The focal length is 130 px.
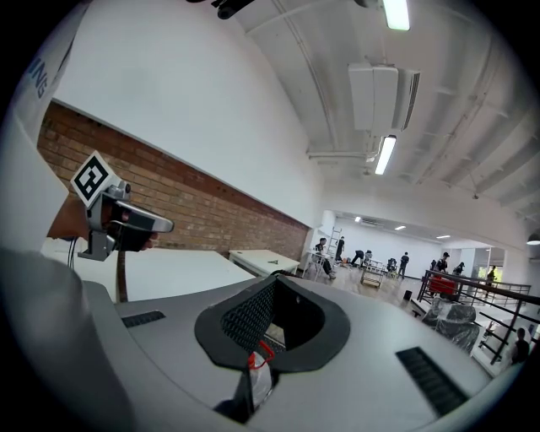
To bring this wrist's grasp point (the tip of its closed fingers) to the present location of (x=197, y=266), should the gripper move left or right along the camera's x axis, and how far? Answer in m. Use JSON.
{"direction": "left", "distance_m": 0.539}

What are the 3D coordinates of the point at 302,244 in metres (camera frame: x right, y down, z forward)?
(0.779, 0.877, 3.611)

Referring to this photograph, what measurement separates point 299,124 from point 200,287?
2.56m

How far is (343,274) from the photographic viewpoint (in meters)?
4.26

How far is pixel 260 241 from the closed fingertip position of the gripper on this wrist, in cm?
179.7

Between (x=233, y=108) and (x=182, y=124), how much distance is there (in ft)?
1.64

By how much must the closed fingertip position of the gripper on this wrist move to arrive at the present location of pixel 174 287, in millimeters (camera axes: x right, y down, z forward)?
(-484, 300, 357)

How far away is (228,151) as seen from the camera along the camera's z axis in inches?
38.87

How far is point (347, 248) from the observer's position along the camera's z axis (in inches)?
225.58

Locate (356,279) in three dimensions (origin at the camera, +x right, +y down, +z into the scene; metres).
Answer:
(2.878, 2.337, 3.783)

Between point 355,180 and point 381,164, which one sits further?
point 355,180

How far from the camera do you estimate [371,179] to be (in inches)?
125.04

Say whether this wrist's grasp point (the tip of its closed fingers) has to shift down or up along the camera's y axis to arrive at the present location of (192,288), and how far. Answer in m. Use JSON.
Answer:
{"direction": "down", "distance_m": 0.323}

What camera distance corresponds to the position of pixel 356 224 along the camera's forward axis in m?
5.81

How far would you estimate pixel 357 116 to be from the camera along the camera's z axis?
3.910 feet

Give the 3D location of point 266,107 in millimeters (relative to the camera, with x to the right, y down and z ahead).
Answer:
(-114, -1249, 1217)

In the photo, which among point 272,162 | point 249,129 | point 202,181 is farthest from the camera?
point 272,162

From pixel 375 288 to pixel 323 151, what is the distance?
171.03 inches

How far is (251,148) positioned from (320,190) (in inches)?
113.41

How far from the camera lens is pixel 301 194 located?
2.48 meters

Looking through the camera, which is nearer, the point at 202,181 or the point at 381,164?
the point at 202,181

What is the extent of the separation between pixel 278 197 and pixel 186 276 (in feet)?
4.69

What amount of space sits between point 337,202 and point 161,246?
399.0 cm

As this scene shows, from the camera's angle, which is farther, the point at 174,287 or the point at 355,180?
the point at 355,180

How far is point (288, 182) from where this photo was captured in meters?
1.97

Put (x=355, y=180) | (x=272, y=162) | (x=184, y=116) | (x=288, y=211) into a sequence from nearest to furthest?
(x=184, y=116) < (x=272, y=162) < (x=288, y=211) < (x=355, y=180)

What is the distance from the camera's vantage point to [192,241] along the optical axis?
993mm
